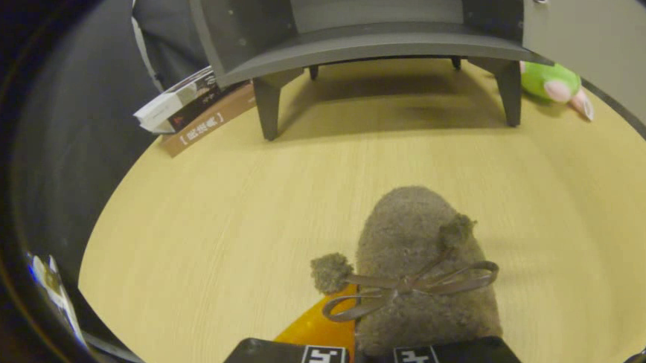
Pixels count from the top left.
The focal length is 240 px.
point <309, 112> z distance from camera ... 0.399 m
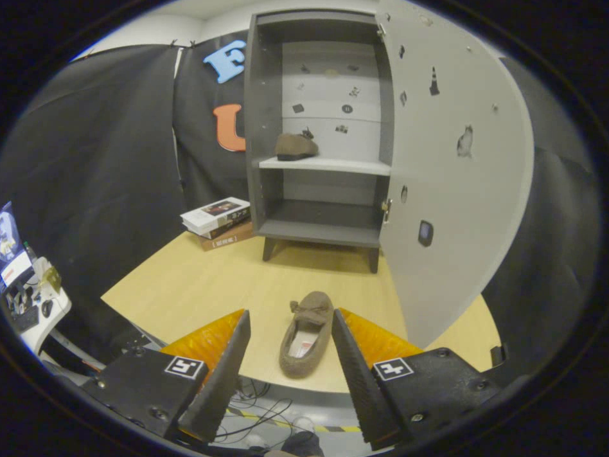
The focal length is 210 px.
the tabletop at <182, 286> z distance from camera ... 0.512 m
